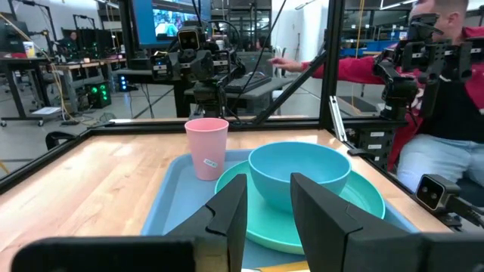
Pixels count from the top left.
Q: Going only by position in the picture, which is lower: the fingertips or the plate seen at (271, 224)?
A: the plate seen at (271, 224)
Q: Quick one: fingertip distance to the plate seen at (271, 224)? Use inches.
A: 10.4in
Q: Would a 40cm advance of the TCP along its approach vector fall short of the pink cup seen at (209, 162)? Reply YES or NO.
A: NO
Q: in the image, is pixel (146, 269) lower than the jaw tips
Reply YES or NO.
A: YES
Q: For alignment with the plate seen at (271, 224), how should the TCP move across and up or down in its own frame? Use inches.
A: right: 1.1in / down: 7.1in
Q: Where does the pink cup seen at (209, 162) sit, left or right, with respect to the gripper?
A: left
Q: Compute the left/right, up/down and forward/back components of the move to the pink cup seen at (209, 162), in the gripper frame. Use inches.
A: left: 3.0in / down: 5.7in / forward: 12.6in
